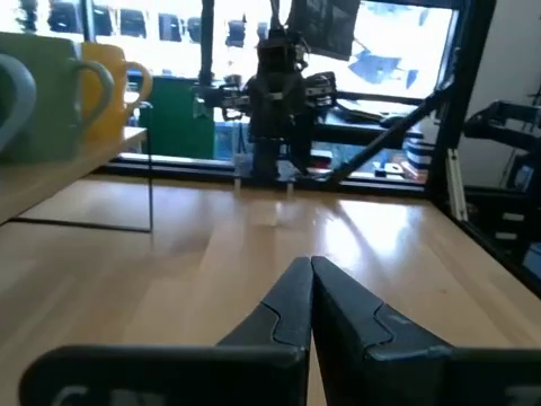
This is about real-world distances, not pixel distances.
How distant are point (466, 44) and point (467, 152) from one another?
3200mm

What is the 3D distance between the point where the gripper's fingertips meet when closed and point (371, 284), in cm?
36.3

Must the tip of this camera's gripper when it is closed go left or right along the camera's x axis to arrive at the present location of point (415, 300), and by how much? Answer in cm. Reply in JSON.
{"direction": "right", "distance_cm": 15.8}

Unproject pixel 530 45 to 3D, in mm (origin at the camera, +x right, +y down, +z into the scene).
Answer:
(2279, -1379, 3158)

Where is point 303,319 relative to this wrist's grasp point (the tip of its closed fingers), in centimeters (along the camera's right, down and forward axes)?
(-0.5, 0.1, -4.2)

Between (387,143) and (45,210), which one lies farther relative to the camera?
(387,143)

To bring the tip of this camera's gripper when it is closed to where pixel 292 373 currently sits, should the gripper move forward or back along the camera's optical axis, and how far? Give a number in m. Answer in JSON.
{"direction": "back", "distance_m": 0.074}

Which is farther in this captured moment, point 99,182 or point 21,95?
point 99,182

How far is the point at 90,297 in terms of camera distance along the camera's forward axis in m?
0.378

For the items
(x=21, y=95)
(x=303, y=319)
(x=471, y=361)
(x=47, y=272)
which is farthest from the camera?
(x=47, y=272)

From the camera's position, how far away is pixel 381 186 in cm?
78.5

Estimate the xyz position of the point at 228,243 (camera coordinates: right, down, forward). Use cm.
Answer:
(-6.0, 5.7, 51.8)

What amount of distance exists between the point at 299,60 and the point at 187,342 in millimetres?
463

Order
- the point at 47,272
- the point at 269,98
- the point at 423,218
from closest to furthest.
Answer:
the point at 47,272 < the point at 269,98 < the point at 423,218

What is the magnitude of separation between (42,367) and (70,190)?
71.4 centimetres

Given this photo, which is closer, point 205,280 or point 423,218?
point 205,280

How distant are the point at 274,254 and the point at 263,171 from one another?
28.7 cm

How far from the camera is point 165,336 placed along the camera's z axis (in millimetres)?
334

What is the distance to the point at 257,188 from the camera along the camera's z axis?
2.471 feet

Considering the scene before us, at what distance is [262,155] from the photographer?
0.744 meters

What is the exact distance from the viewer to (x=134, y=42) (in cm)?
269.0

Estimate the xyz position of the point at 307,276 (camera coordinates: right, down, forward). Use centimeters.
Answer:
(0.9, 1.8, 8.9)

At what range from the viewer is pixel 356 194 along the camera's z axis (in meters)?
0.777

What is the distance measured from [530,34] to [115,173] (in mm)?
3765

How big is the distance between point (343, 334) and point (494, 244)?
628mm

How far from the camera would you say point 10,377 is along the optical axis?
0.913 ft

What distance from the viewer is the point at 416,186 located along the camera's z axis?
0.798 metres
